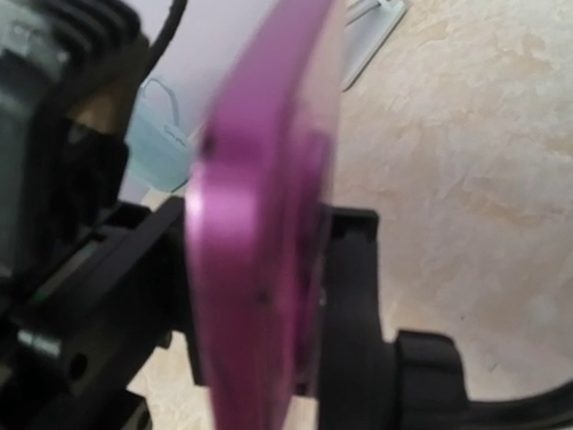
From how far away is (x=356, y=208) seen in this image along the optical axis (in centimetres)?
41.3

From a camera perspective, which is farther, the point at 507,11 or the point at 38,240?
the point at 507,11

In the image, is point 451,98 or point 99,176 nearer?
point 99,176

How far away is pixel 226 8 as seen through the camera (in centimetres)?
76.8

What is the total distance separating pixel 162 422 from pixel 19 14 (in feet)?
1.311

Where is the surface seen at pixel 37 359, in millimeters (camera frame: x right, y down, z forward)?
(-58, 33, 127)

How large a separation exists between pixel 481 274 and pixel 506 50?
0.179 metres

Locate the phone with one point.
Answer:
(264, 235)

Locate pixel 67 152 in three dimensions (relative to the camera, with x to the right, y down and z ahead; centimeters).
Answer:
(-4.1, -1.2, 10.5)

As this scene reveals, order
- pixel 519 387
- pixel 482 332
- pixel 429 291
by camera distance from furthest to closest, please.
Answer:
pixel 429 291 > pixel 482 332 > pixel 519 387

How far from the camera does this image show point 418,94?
17.25 inches

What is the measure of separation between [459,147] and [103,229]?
272 mm

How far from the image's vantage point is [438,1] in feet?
1.618

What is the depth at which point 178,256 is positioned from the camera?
0.537ft

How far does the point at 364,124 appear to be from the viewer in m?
0.468

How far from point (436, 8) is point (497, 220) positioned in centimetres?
25.5

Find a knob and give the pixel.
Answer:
(426, 399)

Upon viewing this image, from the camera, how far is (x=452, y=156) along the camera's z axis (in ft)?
1.218

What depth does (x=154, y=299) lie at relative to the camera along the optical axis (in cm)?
16.3
